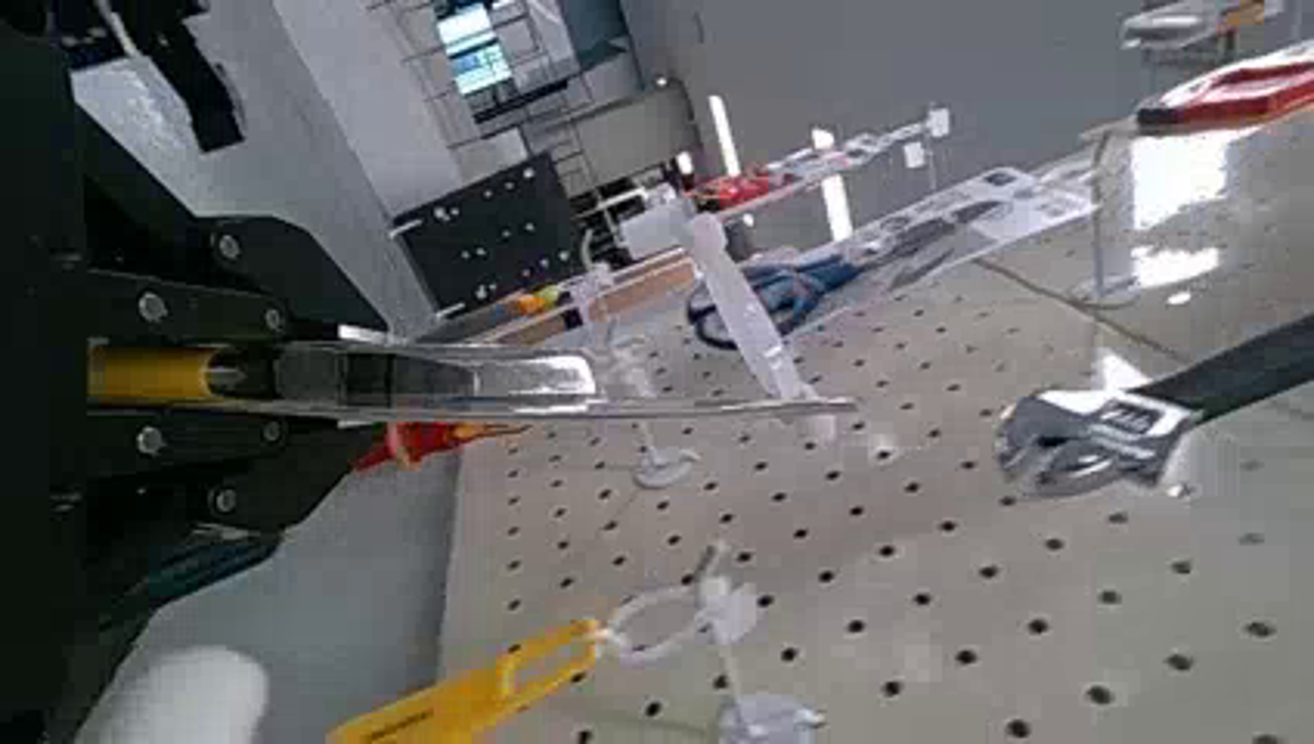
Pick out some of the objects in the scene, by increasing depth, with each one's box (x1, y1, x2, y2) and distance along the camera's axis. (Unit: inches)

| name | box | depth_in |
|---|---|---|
| adjustable wrench | [995, 316, 1314, 496] | 7.8 |
| blue-handled scissors | [685, 202, 1004, 350] | 13.3 |
| red-handled tool | [1137, 46, 1314, 127] | 13.8 |
| red-handled tool | [694, 170, 790, 211] | 19.3 |
| yellow plastic tool | [511, 285, 561, 316] | 19.7 |
| black perforated panel | [394, 155, 583, 313] | 169.8 |

